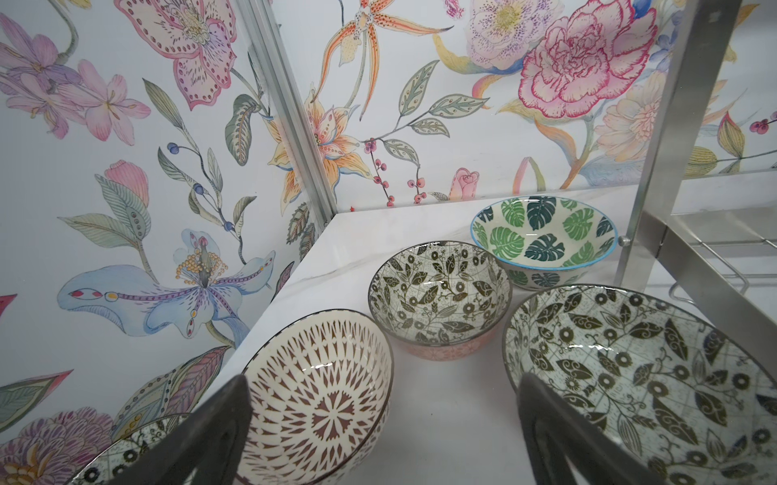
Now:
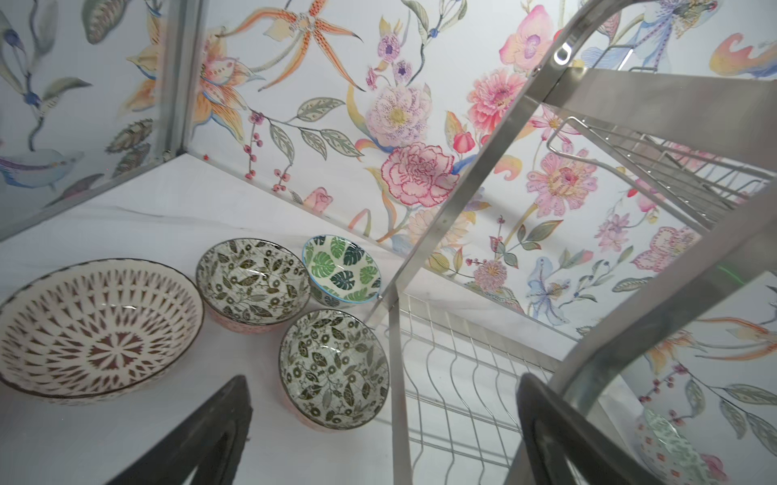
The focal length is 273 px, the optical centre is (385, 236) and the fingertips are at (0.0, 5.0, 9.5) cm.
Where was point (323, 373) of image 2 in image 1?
[593, 389]
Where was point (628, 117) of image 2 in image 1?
out of view
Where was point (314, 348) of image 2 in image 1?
[556, 354]
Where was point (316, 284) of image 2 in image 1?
[510, 265]
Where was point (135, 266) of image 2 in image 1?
[317, 321]
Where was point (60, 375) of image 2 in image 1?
[294, 454]
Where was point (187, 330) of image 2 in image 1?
[384, 373]
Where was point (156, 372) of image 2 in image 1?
[369, 435]
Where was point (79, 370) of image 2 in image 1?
[308, 444]
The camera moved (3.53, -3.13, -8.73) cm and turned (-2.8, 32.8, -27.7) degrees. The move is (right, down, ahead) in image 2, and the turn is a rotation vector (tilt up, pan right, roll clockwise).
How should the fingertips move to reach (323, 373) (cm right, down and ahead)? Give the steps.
Match in image 1: (593, 389)
Lens distortion: small, but non-square pixels can throw off triangulation
Depth by eye ≈ 30.7 cm
Right of the camera ≈ -7.0 cm
Down from the camera ≈ 14.4 cm
From the fingertips = (right, down, depth) − fingertips = (-7.0, 14.4, 30.7) − (0.0, 5.0, 9.5) = (-7.0, 9.4, 21.2) cm
Between the fingers? no
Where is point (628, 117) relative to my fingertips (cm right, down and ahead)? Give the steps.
Match in image 1: out of view, so can't triangulate
Depth by eye ≈ 16.7 cm
Right of the camera ≈ 14.9 cm
Down from the camera ≈ -6.8 cm
From the fingertips = (right, down, depth) − fingertips = (14.9, -6.8, 16.7) − (0.0, 5.0, 9.5) = (14.9, -11.8, 7.2) cm
Between the fingers? no
